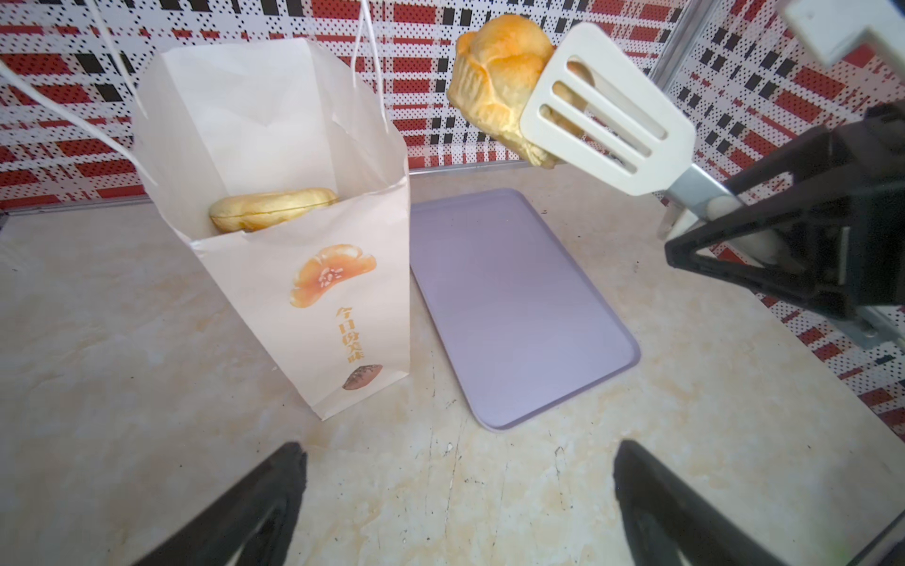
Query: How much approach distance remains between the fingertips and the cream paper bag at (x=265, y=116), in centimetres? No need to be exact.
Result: 28 centimetres more.
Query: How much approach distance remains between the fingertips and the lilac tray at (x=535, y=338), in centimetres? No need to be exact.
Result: 30 centimetres more.
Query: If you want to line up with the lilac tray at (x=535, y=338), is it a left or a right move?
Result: Hmm, right.
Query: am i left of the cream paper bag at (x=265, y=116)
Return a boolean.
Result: False
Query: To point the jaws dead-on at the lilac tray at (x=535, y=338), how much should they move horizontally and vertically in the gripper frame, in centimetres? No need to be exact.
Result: Aligning the claw with the lilac tray at (x=535, y=338) in the gripper's frame takes 11 centimetres right and 18 centimetres down.
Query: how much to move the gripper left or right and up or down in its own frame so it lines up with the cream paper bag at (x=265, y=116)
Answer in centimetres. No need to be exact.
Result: It's 18 centimetres left and 8 centimetres up in the gripper's frame.
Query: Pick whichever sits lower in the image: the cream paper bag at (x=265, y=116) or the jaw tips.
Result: In the image, the jaw tips appear lower than the cream paper bag at (x=265, y=116).
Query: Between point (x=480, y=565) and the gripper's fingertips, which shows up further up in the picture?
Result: In the picture, the gripper's fingertips appear further up.
